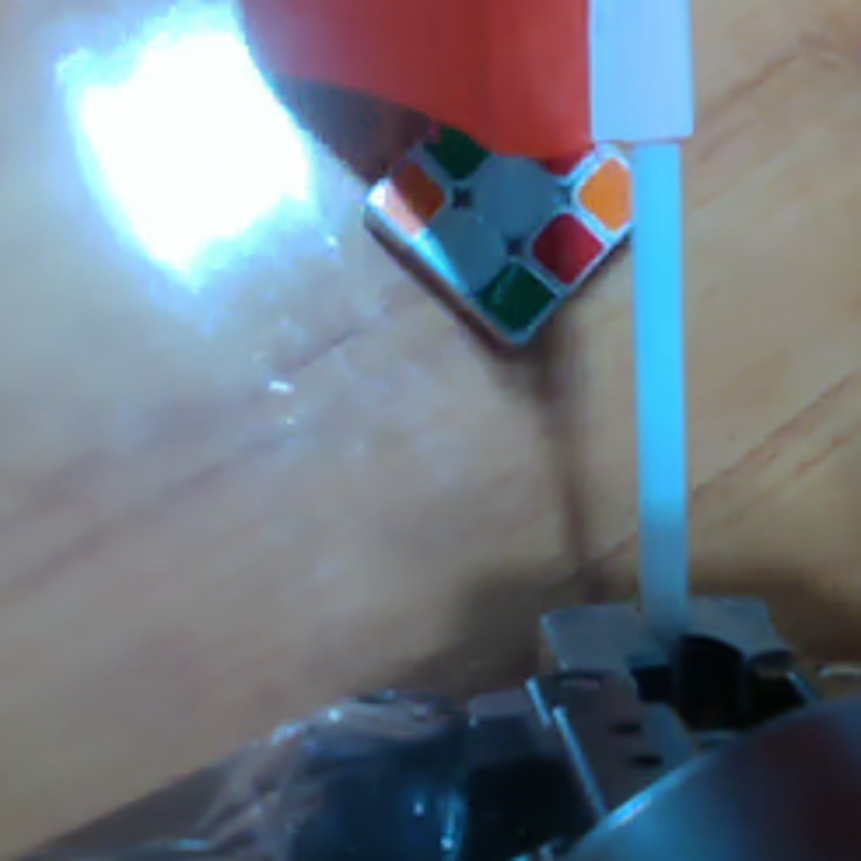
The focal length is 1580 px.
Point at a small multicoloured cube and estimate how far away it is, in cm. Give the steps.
Location: (509, 225)
Edge pixels: (430, 134), (591, 275)
Span in the image = √((591 − 430)² + (275 − 134)²) = 214 px
Real span ≈ 5.5 cm
Depth = focal length × real span ÷ span in the image = 1580 × 5.5 ÷ 214 = 40.6 cm
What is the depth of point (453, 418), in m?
0.458
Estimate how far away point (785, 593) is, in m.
0.459
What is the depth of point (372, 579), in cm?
45.6
